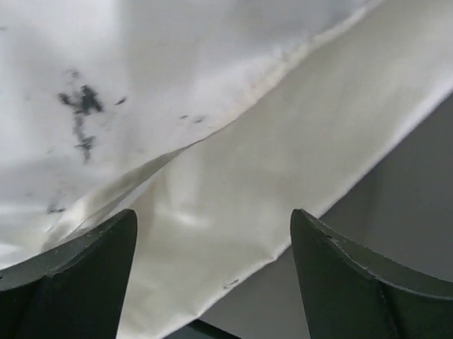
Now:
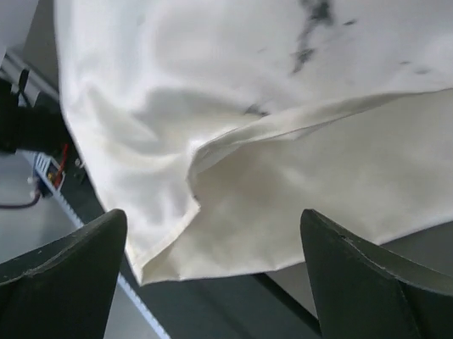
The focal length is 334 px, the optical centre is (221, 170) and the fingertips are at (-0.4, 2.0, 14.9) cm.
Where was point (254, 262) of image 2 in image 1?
[177, 316]
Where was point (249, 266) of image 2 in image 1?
[174, 322]
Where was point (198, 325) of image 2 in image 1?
out of view
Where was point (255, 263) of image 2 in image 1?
[178, 317]
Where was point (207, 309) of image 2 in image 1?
out of view
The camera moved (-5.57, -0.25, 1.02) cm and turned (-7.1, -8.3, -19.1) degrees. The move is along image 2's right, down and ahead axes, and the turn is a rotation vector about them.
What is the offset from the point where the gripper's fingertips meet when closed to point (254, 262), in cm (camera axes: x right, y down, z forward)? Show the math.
Match in image 1: (177, 316)
Lens distortion: small
With the camera's turn undone = (177, 316) rotated by (7.1, 8.3, 19.1) degrees = (190, 255)
Shift in x = 190 - 254 = -64 px
Pixels from centre = 190 - 221 = -31 px
Depth = (focal length * move right - pixels from centre * move ahead) / shift = (334 * (-5.57) - (-31) * 1.02) / (-64) = (-1860.38 - (-31.62)) / (-64) = -1828.76 / (-64) = 28.6 cm
Right of the camera = (x - centre x) * depth / focal length = (254 - 221) * 28.6 / 334 = 2.8 cm
Down from the camera = (y - centre y) * depth / focal length = (262 - 170) * 28.6 / 334 = 7.9 cm
Offset = (right, down, depth) - fingertips = (2.8, 7.9, 28.6) - (-0.4, 2.0, 14.9) = (3.2, 5.9, 13.7) cm
Between the fingers? no
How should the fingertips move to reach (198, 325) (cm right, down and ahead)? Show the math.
Match in image 1: out of view, so can't triangulate
Estimated depth ≈ 32.1 cm
Right of the camera ≈ -2.3 cm
Down from the camera ≈ 15.1 cm
Offset = (right, down, depth) - fingertips = (-2.3, 15.1, 32.1) - (-0.4, 2.0, 14.9) = (-1.9, 13.1, 17.2) cm
Between the fingers? no
